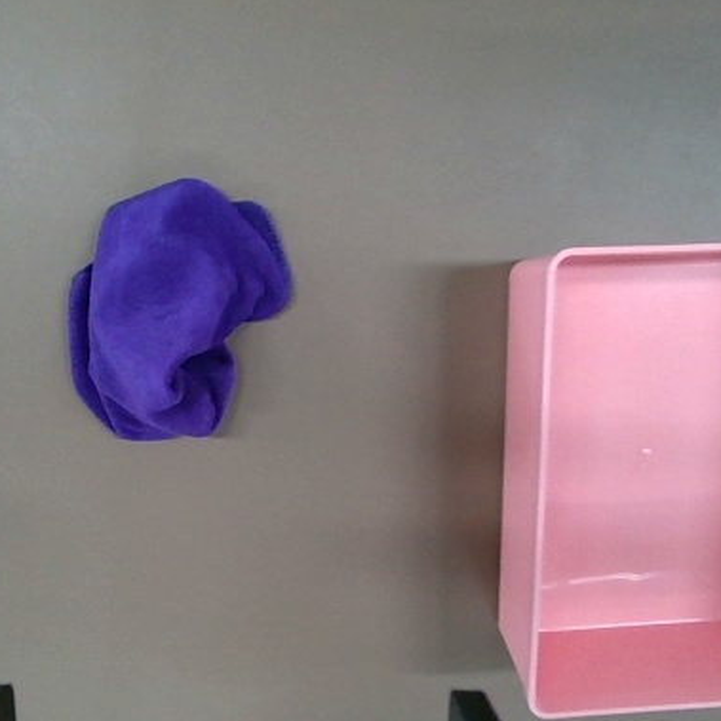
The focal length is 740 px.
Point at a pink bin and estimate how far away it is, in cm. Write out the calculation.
Position in the image: (699, 448)
Endpoints: (696, 246), (696, 706)
Apparent size = 706 - 246 = 460 px
Real size ≈ 33.0 cm
Depth = focal length * real size / apparent size = 740 * 33.0 / 460 = 53.1 cm
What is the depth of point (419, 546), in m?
0.587
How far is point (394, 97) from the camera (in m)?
0.504
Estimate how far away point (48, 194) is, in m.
0.512
